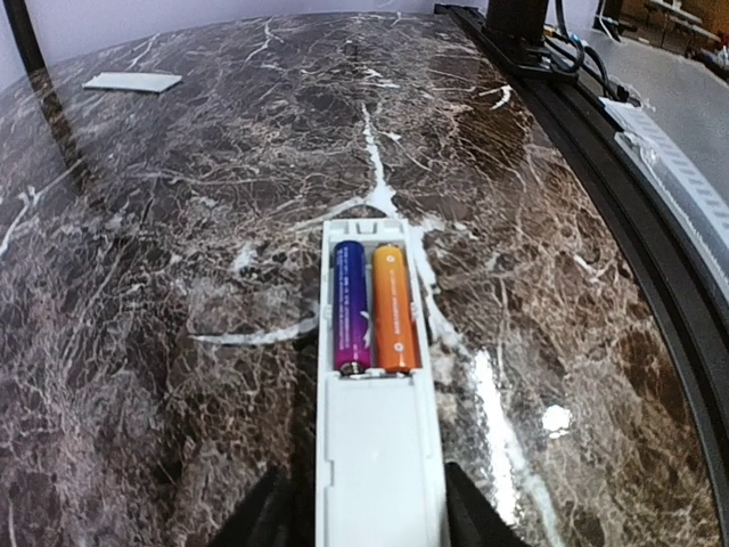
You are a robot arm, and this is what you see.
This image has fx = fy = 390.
### Between the spot at pixel (71,368) and the remote control located at (376,457), how far is it? (Unit: inches)
About 4.6 in

### Which one is less deep in the scene, the remote control located at (376,457) or the spot at pixel (71,368)?
The remote control located at (376,457)

### How far away does the spot at pixel (627,98) sit from the point where this was shot? (Unit: inches)
About 11.0 in

### Taking 9.1 in as the threshold, is the spot at pixel (611,389) beyond it from the camera?
No

